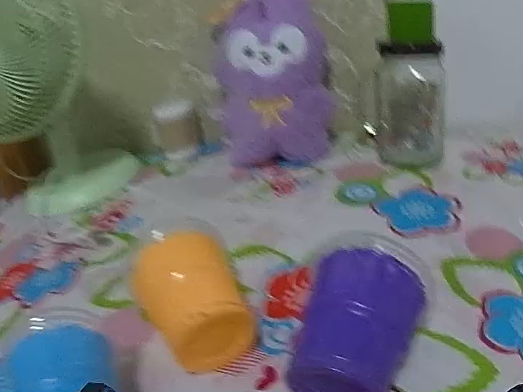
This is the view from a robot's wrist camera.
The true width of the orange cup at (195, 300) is 2.4 inches.
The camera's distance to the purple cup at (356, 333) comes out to 8.5 inches.
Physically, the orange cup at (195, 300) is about 3.6 inches in length.
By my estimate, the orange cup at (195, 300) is 9.8 inches from the camera.
